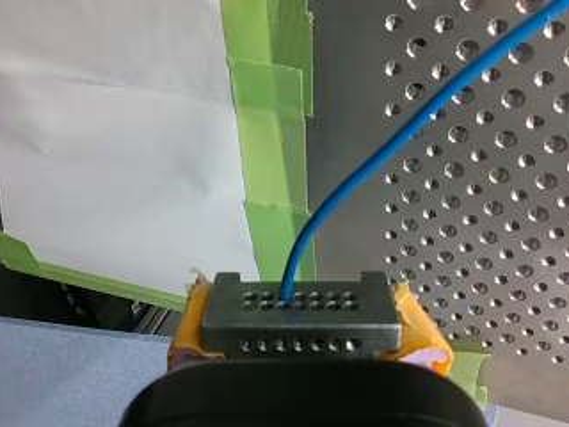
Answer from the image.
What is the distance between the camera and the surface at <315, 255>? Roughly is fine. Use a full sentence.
The camera is separated from the surface at <315, 255> by 34 cm.
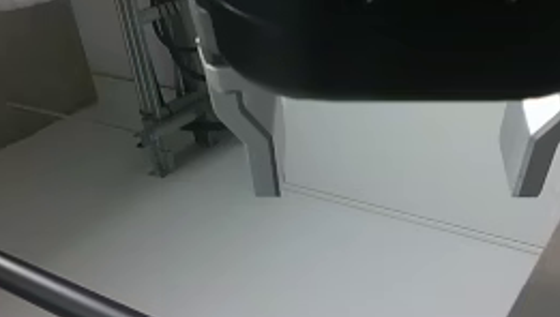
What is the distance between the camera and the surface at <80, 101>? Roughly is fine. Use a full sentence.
The camera is separated from the surface at <80, 101> by 279 cm.
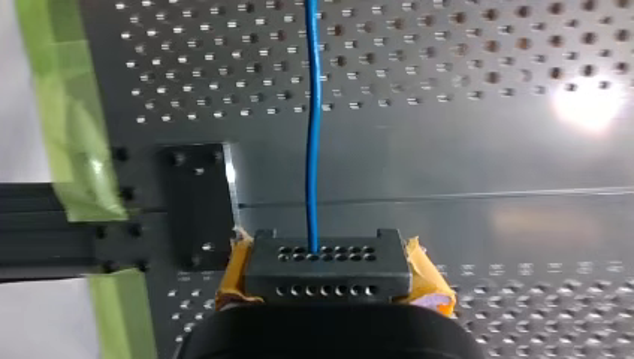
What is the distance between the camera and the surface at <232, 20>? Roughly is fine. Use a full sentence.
The camera is separated from the surface at <232, 20> by 31 cm.
